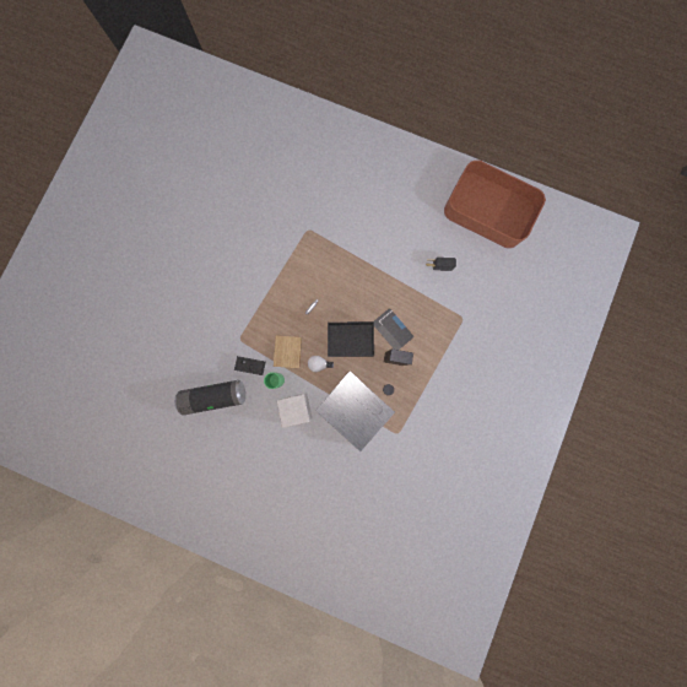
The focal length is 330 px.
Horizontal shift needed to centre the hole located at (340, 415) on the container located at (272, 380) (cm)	15.9
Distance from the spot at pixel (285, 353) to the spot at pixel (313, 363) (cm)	7.3
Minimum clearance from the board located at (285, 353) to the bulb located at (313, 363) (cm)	2.0
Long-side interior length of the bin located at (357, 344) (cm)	9.5
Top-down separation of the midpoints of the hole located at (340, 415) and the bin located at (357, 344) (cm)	15.9
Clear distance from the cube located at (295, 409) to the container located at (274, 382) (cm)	2.4
